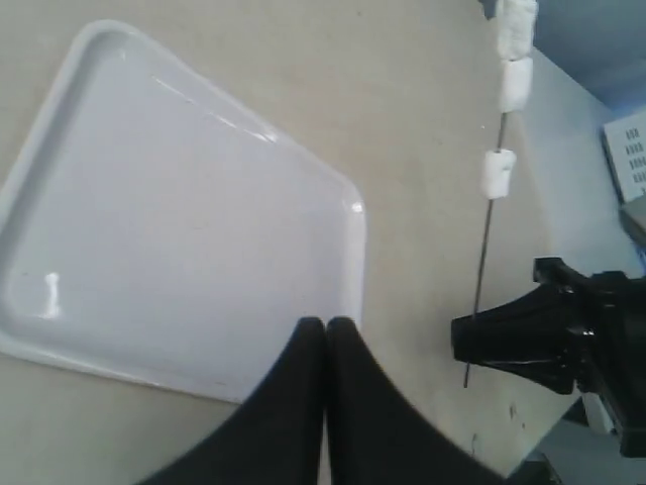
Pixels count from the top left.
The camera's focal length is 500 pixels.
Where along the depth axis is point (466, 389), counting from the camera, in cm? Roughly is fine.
51
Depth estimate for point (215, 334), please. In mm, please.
302
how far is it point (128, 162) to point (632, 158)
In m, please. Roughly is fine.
1.49
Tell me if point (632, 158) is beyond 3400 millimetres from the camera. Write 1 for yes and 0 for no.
0
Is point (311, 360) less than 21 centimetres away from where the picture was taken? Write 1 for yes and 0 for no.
1
